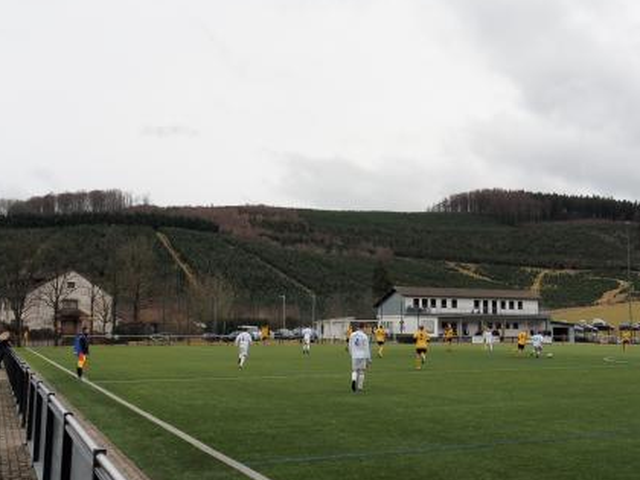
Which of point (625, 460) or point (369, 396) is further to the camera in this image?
point (369, 396)

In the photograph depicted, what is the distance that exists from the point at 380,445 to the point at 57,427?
5.12 metres

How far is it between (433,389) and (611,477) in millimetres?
12352

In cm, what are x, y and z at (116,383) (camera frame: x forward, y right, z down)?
(2446, -610, 432)

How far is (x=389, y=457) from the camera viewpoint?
10.7 m

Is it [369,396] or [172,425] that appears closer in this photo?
[172,425]

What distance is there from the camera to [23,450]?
12.4 meters

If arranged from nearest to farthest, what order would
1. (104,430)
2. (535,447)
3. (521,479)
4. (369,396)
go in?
1. (521,479)
2. (535,447)
3. (104,430)
4. (369,396)

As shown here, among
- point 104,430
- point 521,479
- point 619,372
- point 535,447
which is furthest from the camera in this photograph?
point 619,372

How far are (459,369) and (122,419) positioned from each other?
17.5 m

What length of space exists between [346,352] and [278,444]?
37.0m

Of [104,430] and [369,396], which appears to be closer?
[104,430]

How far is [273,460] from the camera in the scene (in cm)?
1058

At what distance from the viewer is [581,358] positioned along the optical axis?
3961cm

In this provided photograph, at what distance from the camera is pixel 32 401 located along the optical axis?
1208 centimetres

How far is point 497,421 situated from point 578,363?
2228 cm

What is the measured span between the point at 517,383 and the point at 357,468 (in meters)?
14.6

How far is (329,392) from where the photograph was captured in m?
20.6

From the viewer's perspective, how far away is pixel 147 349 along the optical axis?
57.4 metres

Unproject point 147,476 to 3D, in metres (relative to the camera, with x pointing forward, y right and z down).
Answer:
(9.73, -2.06, 2.83)

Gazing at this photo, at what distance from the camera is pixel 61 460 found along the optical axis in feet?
24.0

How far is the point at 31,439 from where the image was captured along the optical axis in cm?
1209

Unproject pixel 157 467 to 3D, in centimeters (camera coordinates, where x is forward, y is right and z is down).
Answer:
(1035, -206, 290)
